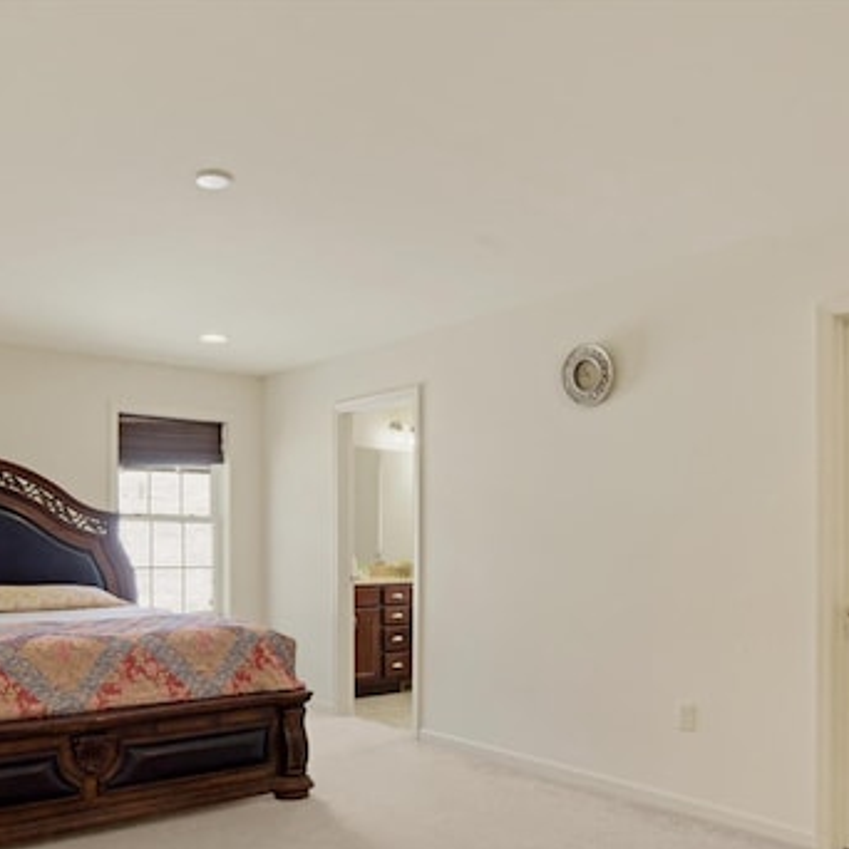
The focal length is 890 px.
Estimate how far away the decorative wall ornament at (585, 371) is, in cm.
422.7
